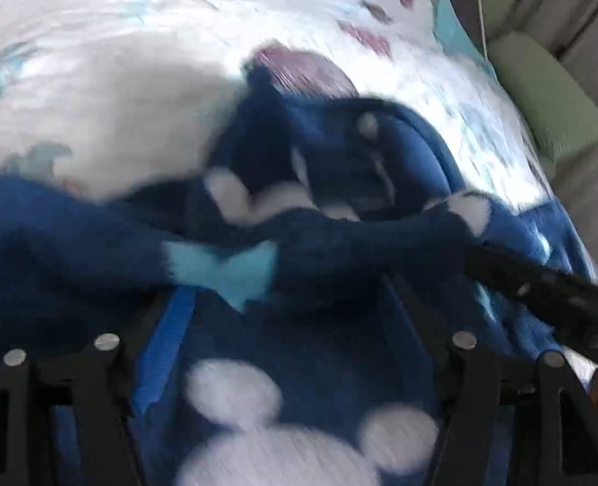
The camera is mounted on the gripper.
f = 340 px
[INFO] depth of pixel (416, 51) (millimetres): 438
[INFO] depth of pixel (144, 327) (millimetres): 85
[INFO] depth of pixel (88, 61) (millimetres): 198
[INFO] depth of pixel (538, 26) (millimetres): 861
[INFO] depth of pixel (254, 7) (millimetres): 322
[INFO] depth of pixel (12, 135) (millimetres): 148
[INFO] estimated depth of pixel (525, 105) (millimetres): 805
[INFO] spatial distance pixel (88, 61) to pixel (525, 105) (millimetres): 1098
